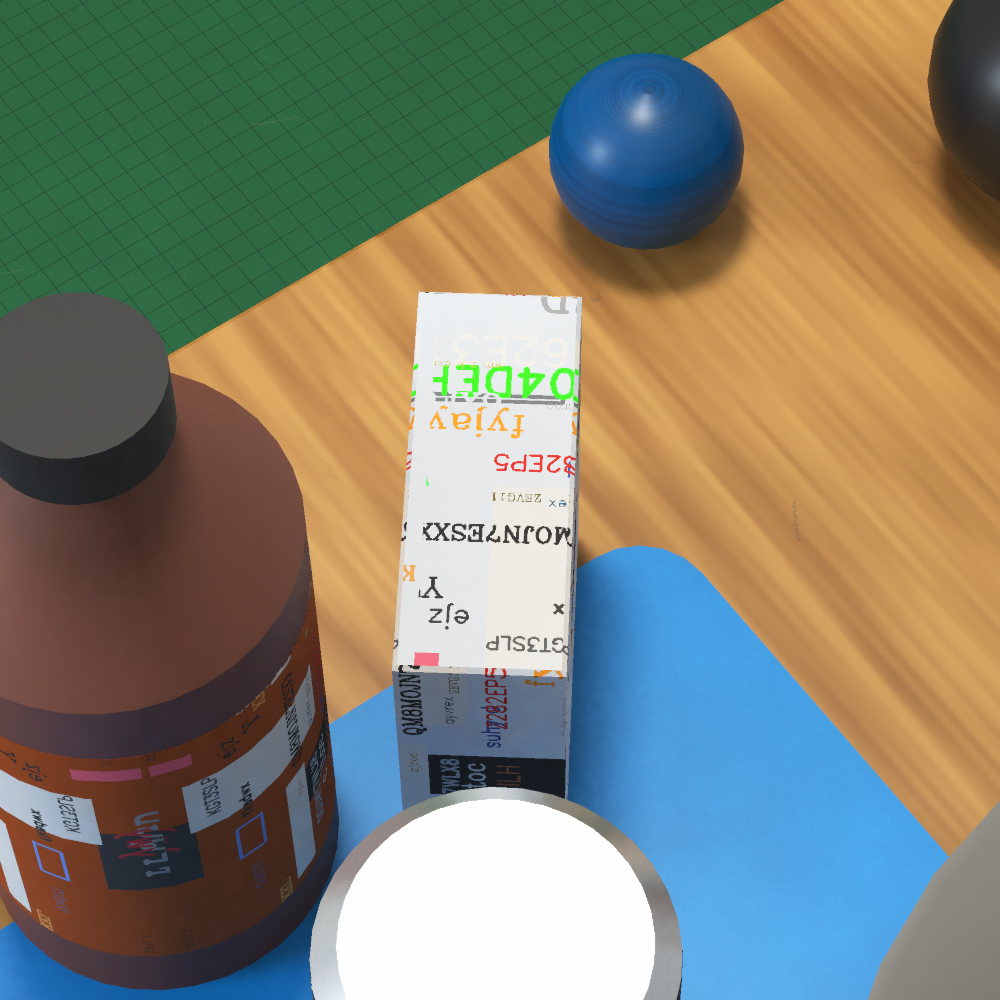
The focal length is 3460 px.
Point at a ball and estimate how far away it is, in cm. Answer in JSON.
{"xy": [646, 151], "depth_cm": 68.5}
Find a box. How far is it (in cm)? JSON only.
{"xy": [489, 546], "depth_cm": 58.2}
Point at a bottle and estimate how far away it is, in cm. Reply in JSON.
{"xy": [151, 661], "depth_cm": 53.7}
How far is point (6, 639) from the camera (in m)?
0.537
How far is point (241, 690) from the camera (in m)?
0.552
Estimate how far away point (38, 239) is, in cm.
175.4
